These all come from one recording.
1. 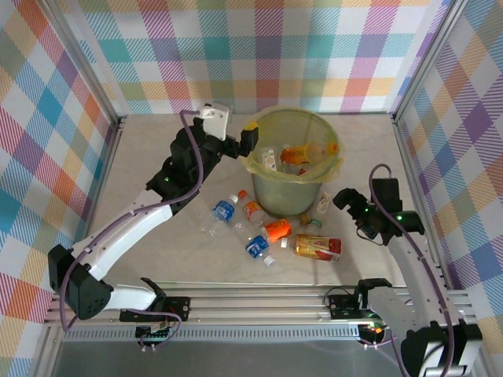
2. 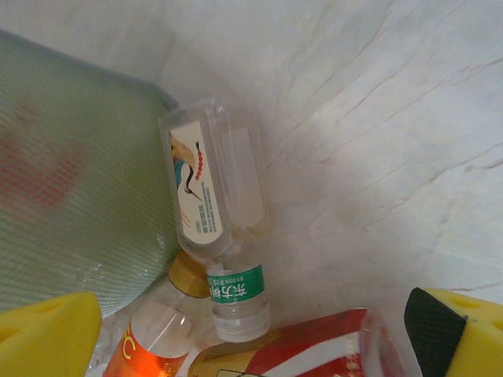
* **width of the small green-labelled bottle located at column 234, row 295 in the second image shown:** 71 mm
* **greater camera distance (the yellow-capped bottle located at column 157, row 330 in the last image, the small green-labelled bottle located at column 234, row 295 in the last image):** The yellow-capped bottle
